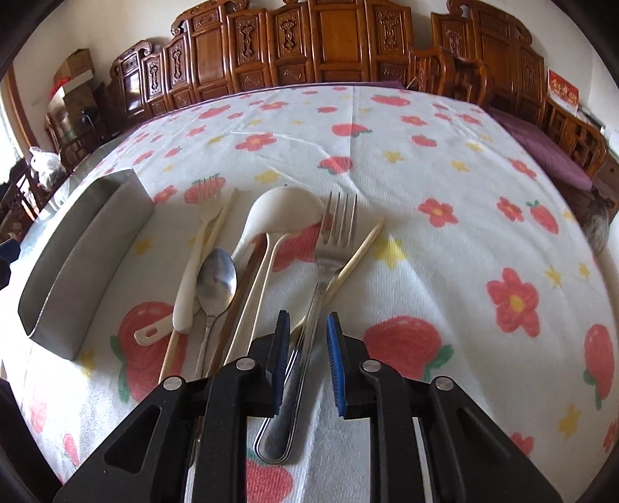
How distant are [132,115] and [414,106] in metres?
1.836

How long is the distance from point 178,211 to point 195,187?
0.041 metres

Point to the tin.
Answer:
(89, 248)

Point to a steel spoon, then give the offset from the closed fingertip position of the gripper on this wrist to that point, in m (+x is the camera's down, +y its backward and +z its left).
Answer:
(217,279), offset (-0.025, -0.020, 0.061)

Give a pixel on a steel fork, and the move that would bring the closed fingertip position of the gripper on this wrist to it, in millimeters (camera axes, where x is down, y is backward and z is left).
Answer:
(329, 252), offset (-43, -34, -13)

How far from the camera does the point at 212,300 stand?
14.7 centimetres

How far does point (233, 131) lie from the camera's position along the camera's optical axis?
32.6cm

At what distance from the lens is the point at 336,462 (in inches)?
3.40

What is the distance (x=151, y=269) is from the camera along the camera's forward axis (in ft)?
0.568

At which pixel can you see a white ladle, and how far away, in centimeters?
[286, 209], 16.0 centimeters

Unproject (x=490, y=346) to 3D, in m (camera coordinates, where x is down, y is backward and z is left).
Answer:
(0.053, -0.108, -0.112)

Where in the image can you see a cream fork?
[194, 267]

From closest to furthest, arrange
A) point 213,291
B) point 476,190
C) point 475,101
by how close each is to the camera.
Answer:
1. point 213,291
2. point 476,190
3. point 475,101

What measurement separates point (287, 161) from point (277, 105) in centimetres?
24.7

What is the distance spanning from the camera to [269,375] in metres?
0.076

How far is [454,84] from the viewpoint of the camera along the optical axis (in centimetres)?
41.2

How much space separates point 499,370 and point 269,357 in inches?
5.28

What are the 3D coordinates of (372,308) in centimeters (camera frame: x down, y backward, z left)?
(2.8, -13.5, -3.8)

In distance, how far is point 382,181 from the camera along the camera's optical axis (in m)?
0.205

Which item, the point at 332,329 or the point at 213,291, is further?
the point at 213,291

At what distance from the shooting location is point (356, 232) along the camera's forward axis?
17.1cm

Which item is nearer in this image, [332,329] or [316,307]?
[332,329]
